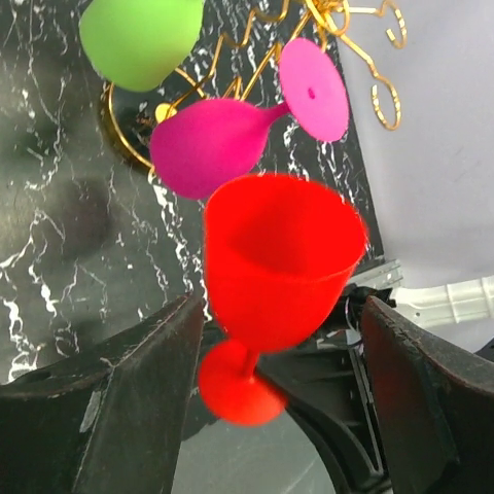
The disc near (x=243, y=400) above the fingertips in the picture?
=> No.
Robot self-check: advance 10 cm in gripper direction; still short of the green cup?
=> Yes.
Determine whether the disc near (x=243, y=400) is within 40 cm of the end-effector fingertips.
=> Yes.
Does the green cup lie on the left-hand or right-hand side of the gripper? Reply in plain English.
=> The side of the gripper that the green cup is on is the left.
